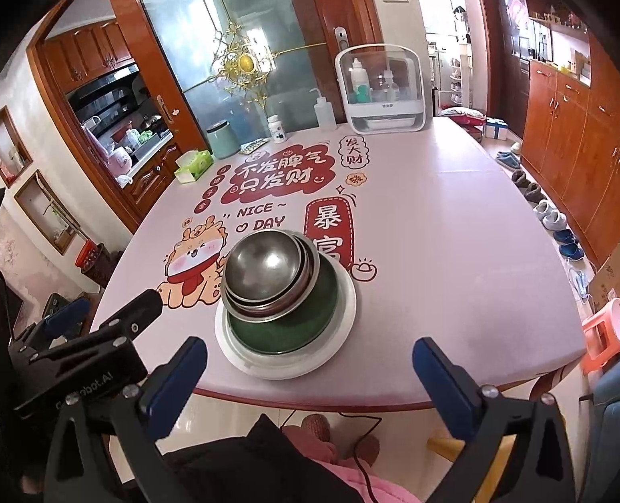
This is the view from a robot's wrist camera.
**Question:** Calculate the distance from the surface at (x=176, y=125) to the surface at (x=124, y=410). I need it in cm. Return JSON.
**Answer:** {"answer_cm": 114.3}

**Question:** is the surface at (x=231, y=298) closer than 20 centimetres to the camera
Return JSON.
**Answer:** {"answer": false}

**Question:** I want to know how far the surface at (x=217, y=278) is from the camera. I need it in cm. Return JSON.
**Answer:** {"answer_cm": 45.9}

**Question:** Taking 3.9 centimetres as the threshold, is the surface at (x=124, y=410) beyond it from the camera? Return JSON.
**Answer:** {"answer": true}

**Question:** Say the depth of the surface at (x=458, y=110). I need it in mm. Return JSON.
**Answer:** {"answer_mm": 1838}

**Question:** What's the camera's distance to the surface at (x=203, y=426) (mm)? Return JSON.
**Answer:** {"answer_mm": 904}

